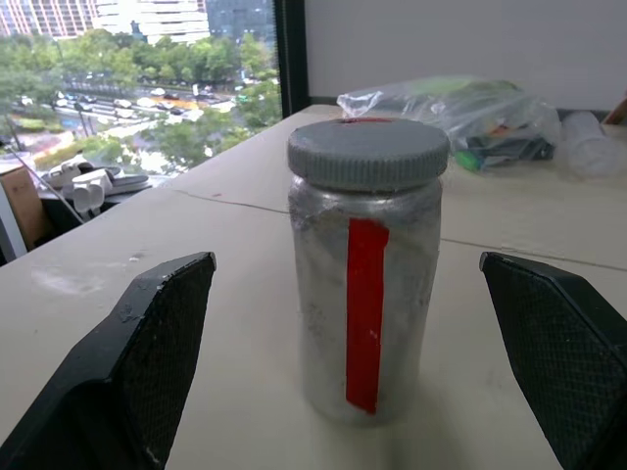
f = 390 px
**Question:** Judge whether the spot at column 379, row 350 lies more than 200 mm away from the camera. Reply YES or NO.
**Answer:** NO

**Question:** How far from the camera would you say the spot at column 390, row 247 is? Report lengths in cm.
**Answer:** 10 cm

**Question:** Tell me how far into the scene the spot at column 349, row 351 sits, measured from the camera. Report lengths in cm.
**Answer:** 12 cm

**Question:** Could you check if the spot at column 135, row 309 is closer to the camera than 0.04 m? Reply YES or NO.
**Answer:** NO

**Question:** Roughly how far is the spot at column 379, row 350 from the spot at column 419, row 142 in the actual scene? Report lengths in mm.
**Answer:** 66 mm

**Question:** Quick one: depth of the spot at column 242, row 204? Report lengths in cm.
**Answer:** 32 cm

